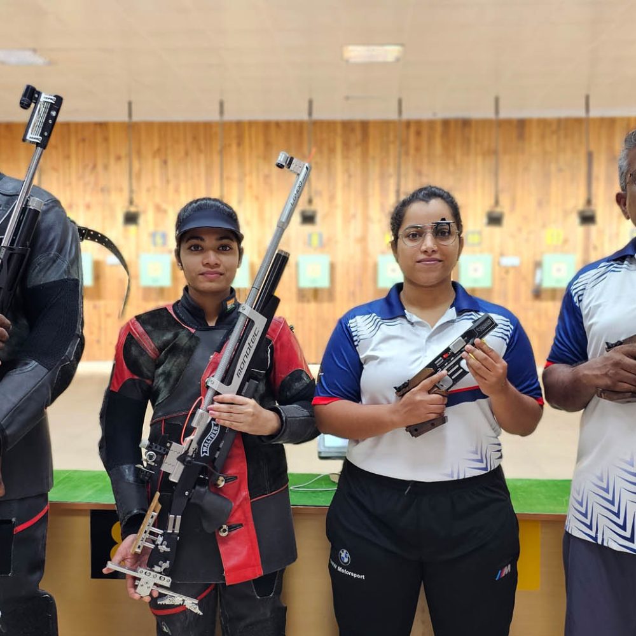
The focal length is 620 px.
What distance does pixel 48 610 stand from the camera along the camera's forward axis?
4.72ft

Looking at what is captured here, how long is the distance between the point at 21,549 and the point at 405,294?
1.07 m

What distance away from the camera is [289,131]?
26.0 ft

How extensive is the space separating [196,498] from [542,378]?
904 mm

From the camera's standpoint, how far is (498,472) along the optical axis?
1.48 meters

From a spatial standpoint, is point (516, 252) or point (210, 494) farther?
point (516, 252)

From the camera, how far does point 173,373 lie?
1475 mm

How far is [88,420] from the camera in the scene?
5.54m

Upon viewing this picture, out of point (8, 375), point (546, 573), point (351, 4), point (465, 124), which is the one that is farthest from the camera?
point (465, 124)

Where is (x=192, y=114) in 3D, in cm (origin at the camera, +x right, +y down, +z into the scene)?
(-156, -253, 764)

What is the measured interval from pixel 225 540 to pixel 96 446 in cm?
344

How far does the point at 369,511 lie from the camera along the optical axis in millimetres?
1428

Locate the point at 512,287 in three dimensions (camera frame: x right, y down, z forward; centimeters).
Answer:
(252, -40, 797)

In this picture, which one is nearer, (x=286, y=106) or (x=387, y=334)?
(x=387, y=334)

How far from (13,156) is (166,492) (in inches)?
319

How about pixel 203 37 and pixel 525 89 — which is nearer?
pixel 203 37

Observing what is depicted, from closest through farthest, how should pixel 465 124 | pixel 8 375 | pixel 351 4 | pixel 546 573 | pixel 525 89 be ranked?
1. pixel 8 375
2. pixel 546 573
3. pixel 351 4
4. pixel 525 89
5. pixel 465 124

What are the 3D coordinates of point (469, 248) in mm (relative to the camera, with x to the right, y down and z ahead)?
(1966, -906, 8008)

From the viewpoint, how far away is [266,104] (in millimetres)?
7191

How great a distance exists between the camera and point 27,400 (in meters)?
1.28

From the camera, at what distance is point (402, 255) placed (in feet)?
4.97

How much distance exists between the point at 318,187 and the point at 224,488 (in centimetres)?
686

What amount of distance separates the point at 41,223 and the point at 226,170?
270 inches
